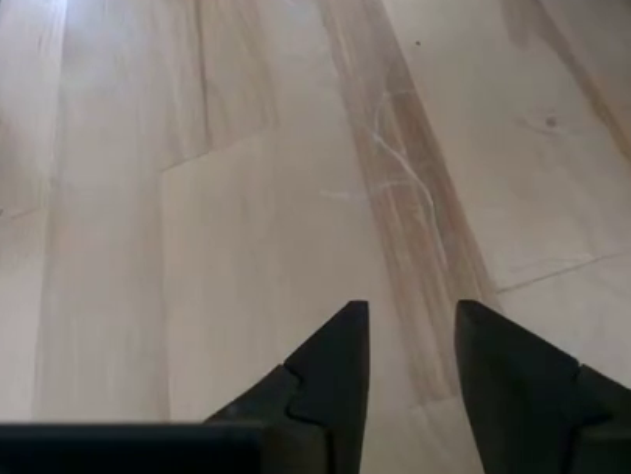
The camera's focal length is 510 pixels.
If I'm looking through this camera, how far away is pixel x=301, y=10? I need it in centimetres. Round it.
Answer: about 19 centimetres
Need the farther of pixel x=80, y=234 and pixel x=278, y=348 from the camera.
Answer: pixel x=80, y=234
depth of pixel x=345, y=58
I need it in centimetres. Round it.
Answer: about 18 centimetres
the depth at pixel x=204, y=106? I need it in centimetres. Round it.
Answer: about 19 centimetres
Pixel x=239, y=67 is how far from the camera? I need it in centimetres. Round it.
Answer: about 19 centimetres
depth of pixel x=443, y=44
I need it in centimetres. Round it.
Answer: about 16 centimetres
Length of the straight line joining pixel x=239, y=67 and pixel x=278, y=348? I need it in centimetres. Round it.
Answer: about 11 centimetres
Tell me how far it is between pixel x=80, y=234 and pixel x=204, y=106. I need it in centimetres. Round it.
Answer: about 6 centimetres
